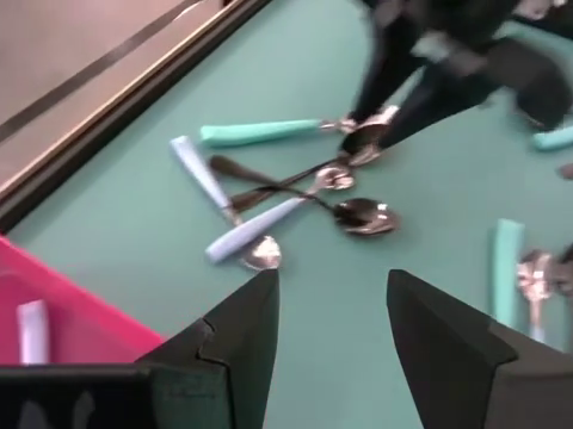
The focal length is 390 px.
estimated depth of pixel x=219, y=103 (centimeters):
40.0
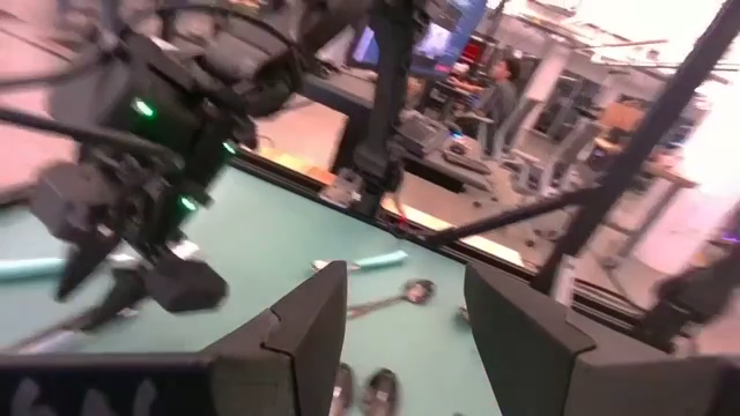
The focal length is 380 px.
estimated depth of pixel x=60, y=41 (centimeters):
328.0
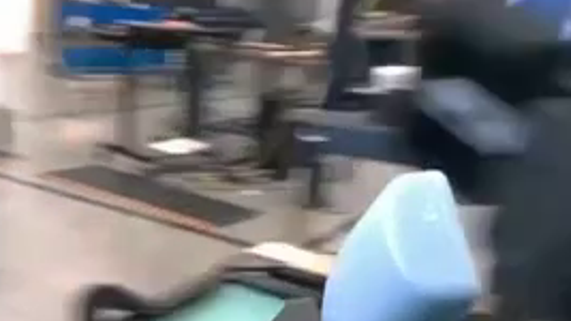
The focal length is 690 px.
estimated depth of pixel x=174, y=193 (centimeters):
411.7
